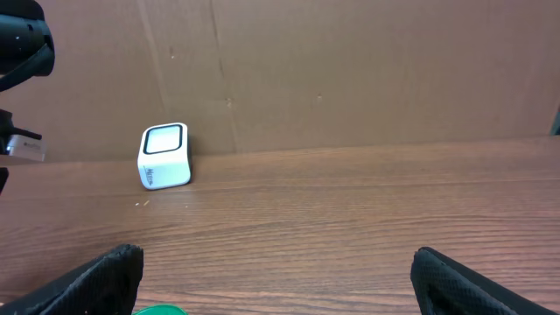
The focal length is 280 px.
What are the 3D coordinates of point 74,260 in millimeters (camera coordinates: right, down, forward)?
(-271, 139, 376)

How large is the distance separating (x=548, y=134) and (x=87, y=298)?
0.79m

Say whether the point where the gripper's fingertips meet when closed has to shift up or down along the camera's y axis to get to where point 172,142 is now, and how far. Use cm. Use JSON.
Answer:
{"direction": "up", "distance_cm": 6.2}

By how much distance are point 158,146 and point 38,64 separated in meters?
0.28

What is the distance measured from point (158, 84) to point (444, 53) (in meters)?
0.57

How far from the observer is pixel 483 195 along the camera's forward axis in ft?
1.38

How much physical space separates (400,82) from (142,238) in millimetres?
531

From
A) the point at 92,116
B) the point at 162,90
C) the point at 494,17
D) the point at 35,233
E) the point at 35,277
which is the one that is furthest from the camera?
the point at 92,116

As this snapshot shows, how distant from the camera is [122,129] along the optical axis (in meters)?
0.66

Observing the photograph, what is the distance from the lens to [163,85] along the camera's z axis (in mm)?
605

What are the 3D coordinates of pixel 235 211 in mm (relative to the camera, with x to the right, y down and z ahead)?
(-65, 86, 443)

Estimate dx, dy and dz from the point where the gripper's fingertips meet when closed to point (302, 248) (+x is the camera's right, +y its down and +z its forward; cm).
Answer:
(3.1, 8.1, 26.1)

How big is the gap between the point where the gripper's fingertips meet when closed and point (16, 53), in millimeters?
297

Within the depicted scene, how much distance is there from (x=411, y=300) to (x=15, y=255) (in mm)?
518

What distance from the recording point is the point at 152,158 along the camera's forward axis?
511 mm

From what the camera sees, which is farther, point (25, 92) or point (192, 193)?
point (25, 92)

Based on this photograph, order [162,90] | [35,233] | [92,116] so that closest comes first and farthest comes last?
[35,233], [162,90], [92,116]

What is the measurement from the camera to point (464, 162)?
514 mm

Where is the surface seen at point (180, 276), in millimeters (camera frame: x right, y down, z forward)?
(-114, 142, 333)

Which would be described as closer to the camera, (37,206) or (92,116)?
(37,206)

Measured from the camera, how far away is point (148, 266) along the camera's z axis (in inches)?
13.91

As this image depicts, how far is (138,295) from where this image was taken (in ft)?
1.03

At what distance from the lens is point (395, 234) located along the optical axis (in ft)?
1.20

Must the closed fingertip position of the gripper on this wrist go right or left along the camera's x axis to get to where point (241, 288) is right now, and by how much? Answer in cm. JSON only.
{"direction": "left", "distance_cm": 4.0}

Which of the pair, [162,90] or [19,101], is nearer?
[162,90]

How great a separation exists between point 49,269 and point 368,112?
58.6 cm

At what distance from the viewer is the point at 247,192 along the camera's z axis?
1.611 feet
